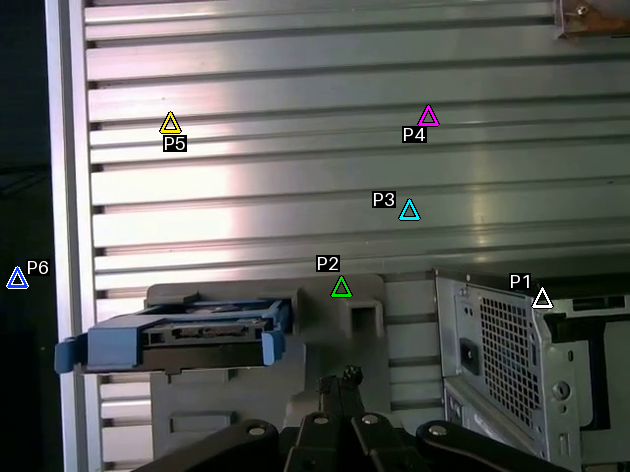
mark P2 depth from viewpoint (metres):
0.358
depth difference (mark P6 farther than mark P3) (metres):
0.803
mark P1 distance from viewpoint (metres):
0.193
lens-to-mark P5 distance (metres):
0.366
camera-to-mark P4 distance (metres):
0.367
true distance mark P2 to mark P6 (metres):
1.234
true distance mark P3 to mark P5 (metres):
0.239
